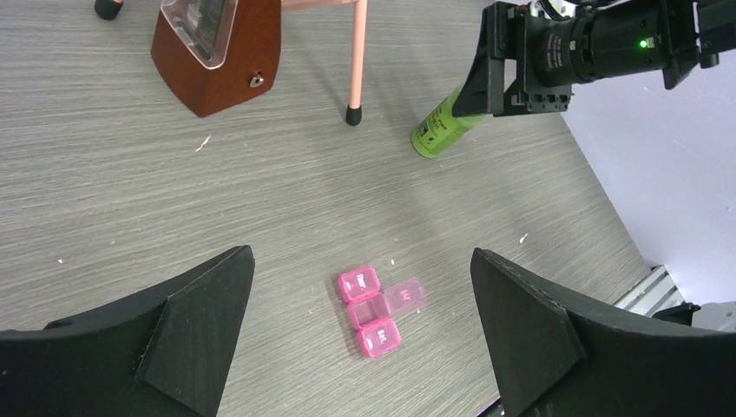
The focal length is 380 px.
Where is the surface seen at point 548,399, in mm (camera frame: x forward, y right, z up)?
(88, 43, -45)

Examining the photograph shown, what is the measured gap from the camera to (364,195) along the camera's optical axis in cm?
45.3

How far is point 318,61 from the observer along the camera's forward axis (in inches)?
19.73

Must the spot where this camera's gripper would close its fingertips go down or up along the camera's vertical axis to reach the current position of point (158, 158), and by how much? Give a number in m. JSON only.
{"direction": "up", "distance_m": 0.067}

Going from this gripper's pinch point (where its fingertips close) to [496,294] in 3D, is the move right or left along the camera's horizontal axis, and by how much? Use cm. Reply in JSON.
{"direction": "right", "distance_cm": 4.5}

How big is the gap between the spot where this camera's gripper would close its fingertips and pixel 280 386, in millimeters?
241

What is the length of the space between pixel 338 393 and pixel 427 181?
0.286 metres

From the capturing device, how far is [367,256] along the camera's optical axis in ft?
1.386

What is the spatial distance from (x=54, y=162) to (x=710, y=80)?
0.866 meters

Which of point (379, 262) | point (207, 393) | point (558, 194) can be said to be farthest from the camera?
point (558, 194)

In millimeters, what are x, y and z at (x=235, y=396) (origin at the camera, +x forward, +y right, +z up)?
(311, -111, -156)

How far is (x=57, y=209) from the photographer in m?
0.306

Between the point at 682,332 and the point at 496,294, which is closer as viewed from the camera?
the point at 682,332

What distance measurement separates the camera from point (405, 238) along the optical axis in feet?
1.499

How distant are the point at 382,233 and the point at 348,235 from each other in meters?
0.044

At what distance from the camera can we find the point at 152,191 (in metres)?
0.345

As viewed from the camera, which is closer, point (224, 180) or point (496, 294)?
point (496, 294)

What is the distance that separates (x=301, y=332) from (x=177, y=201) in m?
0.170

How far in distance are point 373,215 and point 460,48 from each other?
0.403 meters

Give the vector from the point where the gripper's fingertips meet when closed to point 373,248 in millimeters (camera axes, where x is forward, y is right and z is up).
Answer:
(281, 10, -26)

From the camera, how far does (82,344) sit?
0.199ft

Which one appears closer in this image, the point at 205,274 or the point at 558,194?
the point at 205,274

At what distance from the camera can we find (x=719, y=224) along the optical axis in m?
0.620

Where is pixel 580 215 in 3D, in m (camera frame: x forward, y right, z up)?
(0.645, 0.367, -0.011)

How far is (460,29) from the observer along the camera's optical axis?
0.699m

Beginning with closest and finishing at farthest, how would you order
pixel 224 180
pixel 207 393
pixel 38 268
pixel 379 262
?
pixel 207 393
pixel 38 268
pixel 224 180
pixel 379 262

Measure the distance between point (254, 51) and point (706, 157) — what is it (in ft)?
2.337
